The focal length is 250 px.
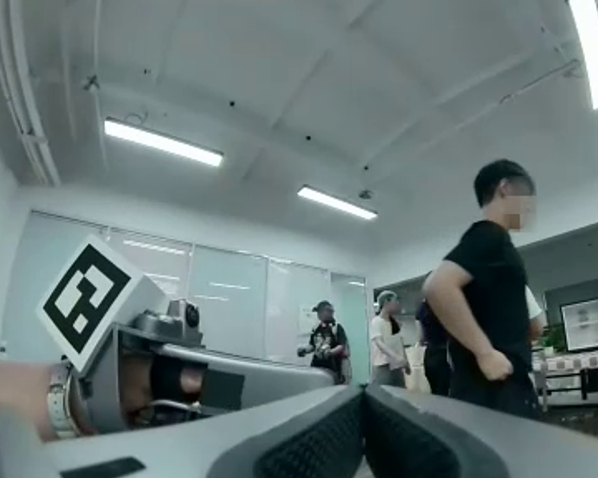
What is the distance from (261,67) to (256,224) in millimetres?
2206

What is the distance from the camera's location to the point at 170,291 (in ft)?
10.156

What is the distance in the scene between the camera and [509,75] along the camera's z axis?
74.64 inches

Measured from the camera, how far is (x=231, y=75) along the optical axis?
2577mm

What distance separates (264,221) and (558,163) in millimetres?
4315

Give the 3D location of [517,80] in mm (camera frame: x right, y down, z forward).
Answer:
(2272, -1894, 1903)

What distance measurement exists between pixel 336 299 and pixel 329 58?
137.22 inches

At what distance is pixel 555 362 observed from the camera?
3.703 ft

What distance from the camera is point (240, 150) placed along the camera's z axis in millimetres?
3519

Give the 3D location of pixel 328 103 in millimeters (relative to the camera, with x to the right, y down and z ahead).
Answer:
(285, -1612, 2837)

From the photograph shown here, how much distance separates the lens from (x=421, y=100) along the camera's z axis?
2.560m

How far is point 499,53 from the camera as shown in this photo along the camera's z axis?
1.744 m

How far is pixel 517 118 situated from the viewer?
7.658 ft

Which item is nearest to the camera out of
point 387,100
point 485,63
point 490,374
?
point 490,374

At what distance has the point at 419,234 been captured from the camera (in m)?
3.970

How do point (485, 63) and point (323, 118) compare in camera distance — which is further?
point (323, 118)

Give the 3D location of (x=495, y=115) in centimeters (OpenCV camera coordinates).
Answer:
(237.8, -168.3, 242.4)

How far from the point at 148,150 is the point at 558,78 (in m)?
5.279

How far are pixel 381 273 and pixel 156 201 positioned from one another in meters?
3.907

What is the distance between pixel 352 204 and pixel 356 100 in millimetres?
1266

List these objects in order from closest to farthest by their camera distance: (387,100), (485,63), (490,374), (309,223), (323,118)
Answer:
(490,374) → (485,63) → (387,100) → (323,118) → (309,223)

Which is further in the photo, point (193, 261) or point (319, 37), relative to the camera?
point (193, 261)

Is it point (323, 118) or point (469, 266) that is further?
point (323, 118)
